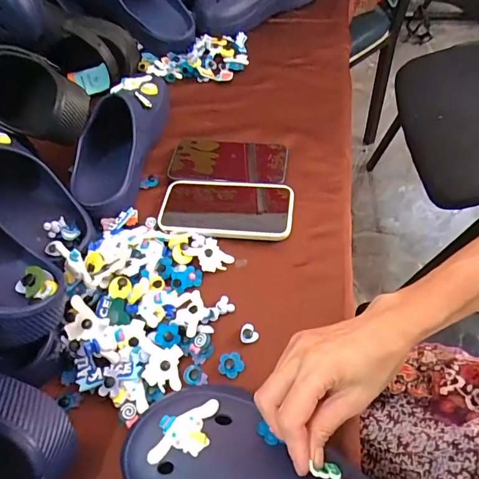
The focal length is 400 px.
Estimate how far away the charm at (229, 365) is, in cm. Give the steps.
Edge pixels: (231, 351), (231, 379)
Physical size across the view: about 2.7 cm
Apparent size = 379 - 351 = 28 px
Distance from the camera = focal length * physical size / apparent size = 400 * 2.7 / 28 = 38.6 cm
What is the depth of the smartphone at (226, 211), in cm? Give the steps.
Edge pixels: (160, 207), (292, 213)
Physical size across the view: about 16.8 cm
Apparent size = sqrt((292 - 160)^2 + (213 - 207)^2) = 132 px
Distance from the camera = focal length * physical size / apparent size = 400 * 16.8 / 132 = 50.9 cm
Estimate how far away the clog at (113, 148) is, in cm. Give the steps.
Edge pixels: (152, 75), (95, 221)
Physical size across the view: about 21.5 cm
Apparent size = sqrt((152 - 95)^2 + (221 - 75)^2) = 157 px
Distance from the camera = focal length * physical size / apparent size = 400 * 21.5 / 157 = 54.8 cm
